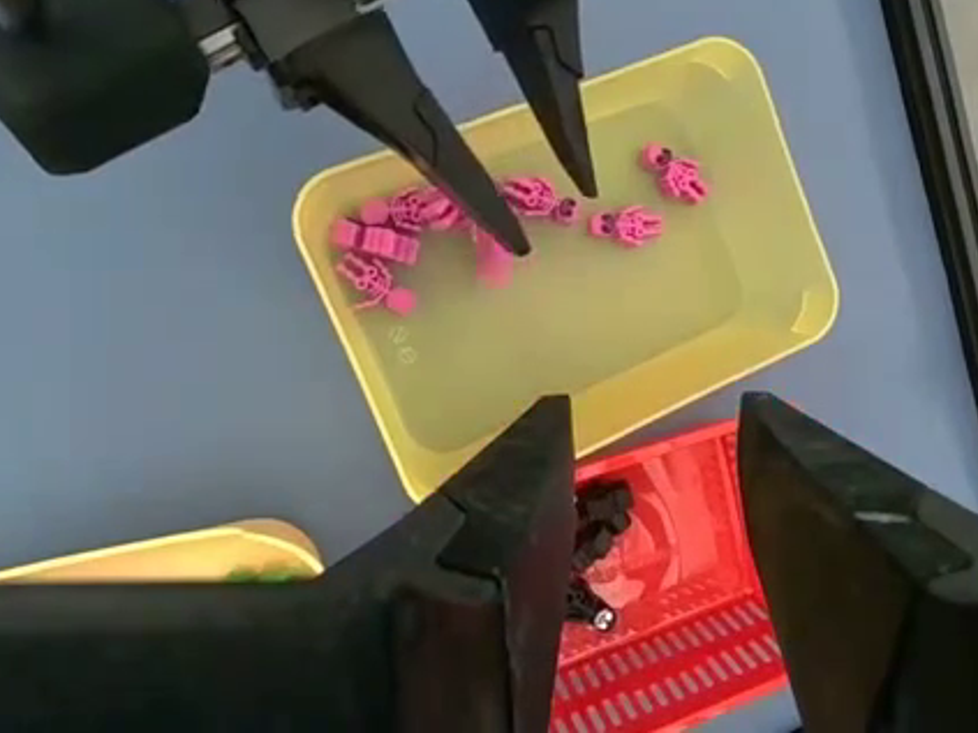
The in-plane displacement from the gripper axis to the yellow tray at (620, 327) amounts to 0.2 inches to the right and 2.8 inches down.
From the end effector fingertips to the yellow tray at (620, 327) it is 9.4 inches.
